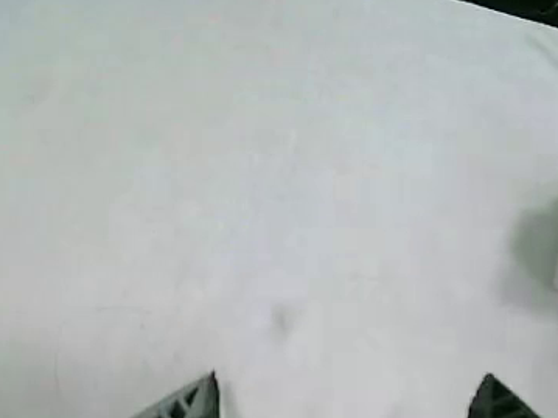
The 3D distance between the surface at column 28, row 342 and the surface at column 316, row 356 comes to 9.7 cm.
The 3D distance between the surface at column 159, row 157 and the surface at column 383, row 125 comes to 10.2 cm.
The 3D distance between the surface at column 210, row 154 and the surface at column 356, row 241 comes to 7.3 cm.
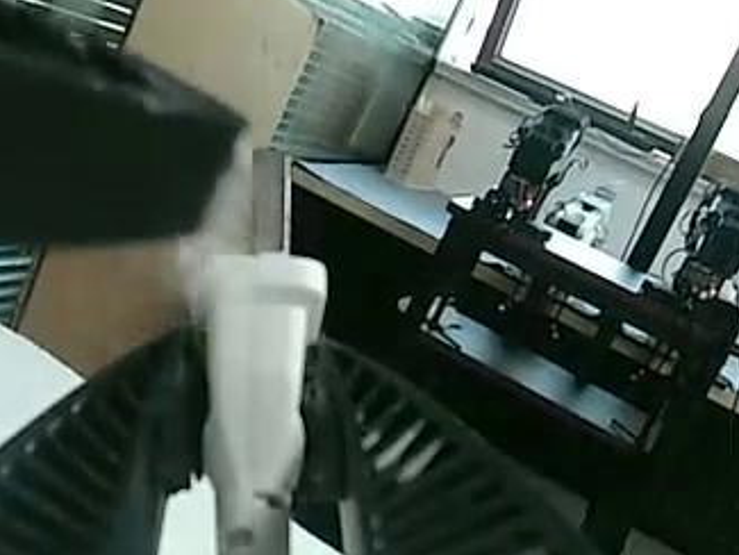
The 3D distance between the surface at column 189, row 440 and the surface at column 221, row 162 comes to 4.3 cm.
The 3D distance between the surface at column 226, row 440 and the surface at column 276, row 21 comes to 134.8 cm.
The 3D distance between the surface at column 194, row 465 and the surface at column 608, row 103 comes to 222.9 cm.
